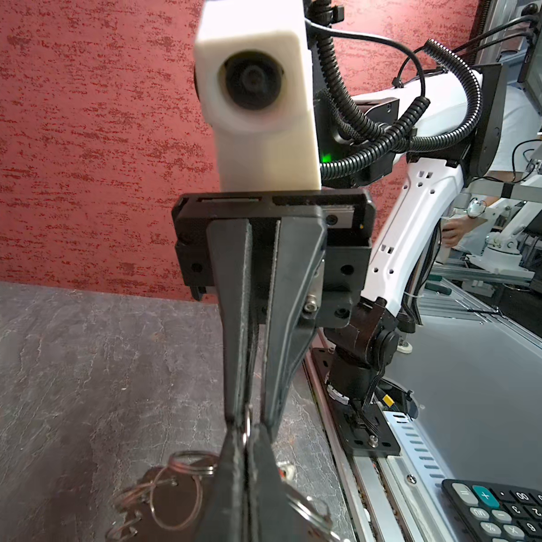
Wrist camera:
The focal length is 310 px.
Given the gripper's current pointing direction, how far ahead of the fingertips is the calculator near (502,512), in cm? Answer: 10.3
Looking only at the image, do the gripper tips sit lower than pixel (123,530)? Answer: no
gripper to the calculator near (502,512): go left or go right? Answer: right
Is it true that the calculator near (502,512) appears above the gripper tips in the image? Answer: no
